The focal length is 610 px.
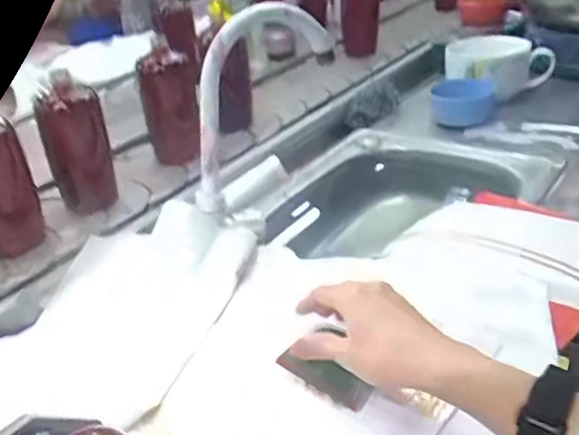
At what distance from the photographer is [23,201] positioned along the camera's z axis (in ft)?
2.49

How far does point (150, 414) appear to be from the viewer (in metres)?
0.54

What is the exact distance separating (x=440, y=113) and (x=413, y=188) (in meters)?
0.22

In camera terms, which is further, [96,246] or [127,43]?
[127,43]

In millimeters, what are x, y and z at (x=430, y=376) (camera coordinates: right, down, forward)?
(97, 109, 421)

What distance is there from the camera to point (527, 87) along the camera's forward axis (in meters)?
1.26

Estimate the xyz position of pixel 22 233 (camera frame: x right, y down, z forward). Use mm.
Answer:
(-338, 20, 776)

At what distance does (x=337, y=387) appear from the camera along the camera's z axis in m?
0.53

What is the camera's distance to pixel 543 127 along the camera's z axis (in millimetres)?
1024

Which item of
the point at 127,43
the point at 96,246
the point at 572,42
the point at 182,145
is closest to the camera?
the point at 96,246

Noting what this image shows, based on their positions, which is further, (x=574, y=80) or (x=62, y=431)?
(x=574, y=80)

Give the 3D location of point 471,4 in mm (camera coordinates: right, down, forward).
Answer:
(392, -459, 1322)

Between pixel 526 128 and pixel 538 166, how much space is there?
154 mm

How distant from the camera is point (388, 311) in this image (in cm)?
46.9

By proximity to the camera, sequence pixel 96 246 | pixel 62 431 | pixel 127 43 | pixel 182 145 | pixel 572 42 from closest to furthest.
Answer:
pixel 62 431 < pixel 96 246 < pixel 182 145 < pixel 572 42 < pixel 127 43

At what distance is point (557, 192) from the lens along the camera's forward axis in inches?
33.55

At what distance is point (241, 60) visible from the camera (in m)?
0.99

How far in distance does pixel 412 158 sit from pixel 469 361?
0.62 meters

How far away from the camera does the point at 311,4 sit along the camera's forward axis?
1.85 meters

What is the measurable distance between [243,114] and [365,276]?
46.0 cm

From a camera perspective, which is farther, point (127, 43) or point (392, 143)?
point (127, 43)

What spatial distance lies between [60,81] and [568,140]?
76.3 centimetres

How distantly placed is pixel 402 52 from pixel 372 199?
1.651 ft
